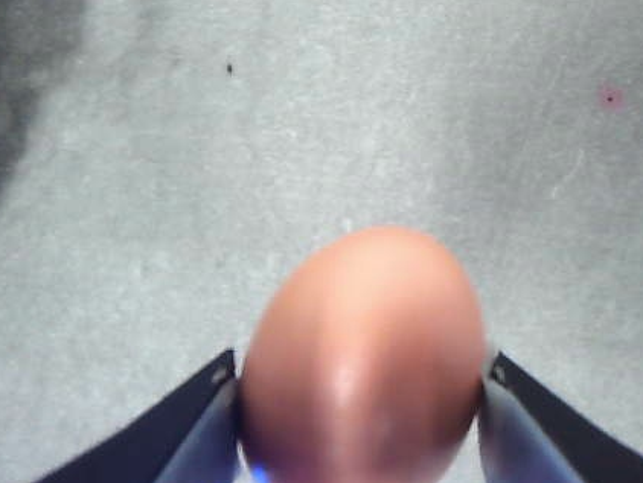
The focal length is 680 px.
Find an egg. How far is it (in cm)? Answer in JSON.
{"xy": [363, 387], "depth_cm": 10.4}
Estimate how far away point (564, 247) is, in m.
0.275
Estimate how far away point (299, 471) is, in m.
0.107
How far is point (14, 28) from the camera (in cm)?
30.5
